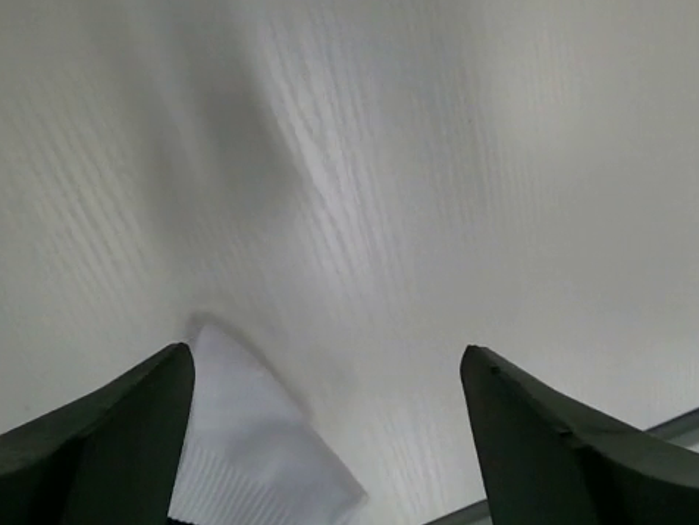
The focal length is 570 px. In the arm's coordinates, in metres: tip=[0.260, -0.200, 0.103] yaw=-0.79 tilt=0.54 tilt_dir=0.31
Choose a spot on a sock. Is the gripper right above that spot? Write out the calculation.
Sock: pixel (251, 494)
Where the gripper would land: (273, 250)
Gap right in the picture: about -0.014 m
Gap up in the picture: about -0.121 m
Picture right, in the arm's axes = (cos(yaw), sin(yaw)) = (cos(-0.79), sin(-0.79)) = (0.704, -0.710)
Picture up, in the arm's axes = (-sin(yaw), cos(yaw)) = (0.710, 0.704)
Move = gap right * picture right + gap up * picture up = -0.014 * (0.704, -0.710) + (-0.121) * (0.710, 0.704) = (-0.096, -0.075) m
Target = tip + move = (0.260, -0.200) + (-0.096, -0.075) = (0.164, -0.275) m
Distance to move = sqrt((-0.096)^2 + (-0.075)^2) = 0.122 m
Lined up (within 0.02 m)? 0.122 >= 0.02, so no
